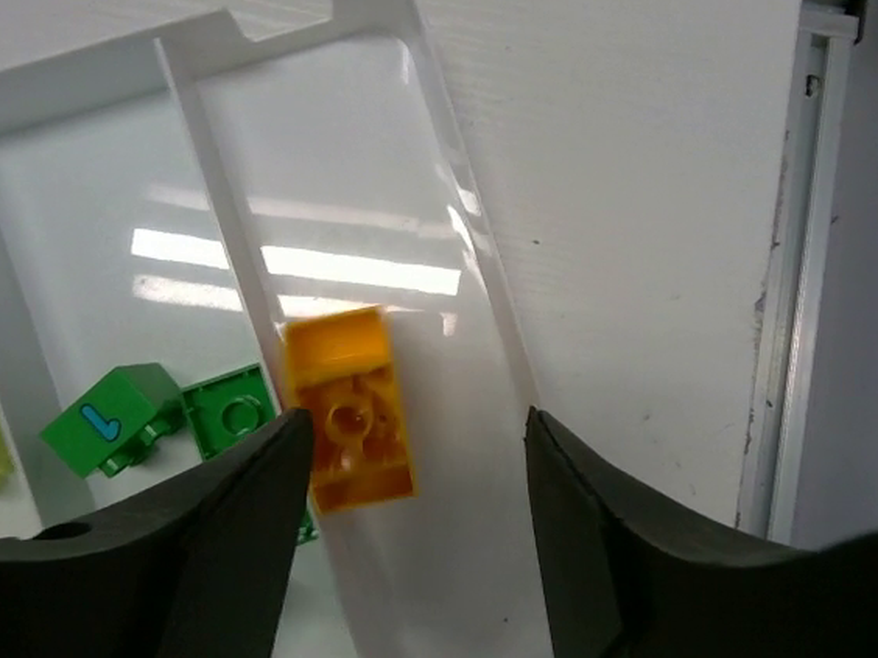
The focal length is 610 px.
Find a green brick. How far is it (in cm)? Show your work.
Location: (112, 425)
Edge pixels: (69, 465), (170, 377)
Apparent size = sqrt((170 - 69)**2 + (465 - 377)**2) = 134 px
Real size ~ 4.1 cm
Distance = focal length * real size / apparent size = 610 * 4.1 / 134 = 18.7 cm
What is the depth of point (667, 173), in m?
0.231
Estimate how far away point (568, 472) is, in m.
0.104
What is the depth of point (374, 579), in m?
0.223
